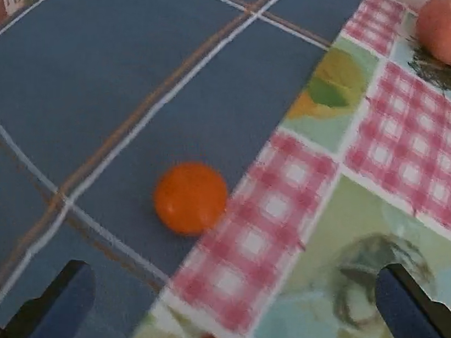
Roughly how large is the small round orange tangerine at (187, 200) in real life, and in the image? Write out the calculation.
Physical span ≈ 3.9 cm
Edge pixels: (168, 227), (212, 168)
Span in pixels = √((212 - 168)² + (227 - 168)²) = 74 px
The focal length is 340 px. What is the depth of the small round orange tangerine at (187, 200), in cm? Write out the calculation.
Depth = focal length · physical span / span in pixels = 340 · 3.9 / 74 = 17.9 cm
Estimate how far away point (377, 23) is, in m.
0.298
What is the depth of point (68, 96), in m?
0.223
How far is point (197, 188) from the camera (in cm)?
17.0
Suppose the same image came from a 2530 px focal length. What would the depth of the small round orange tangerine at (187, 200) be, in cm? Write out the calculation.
Depth = focal length · physical span / span in pixels = 2530 · 3.9 / 74 = 133.3 cm
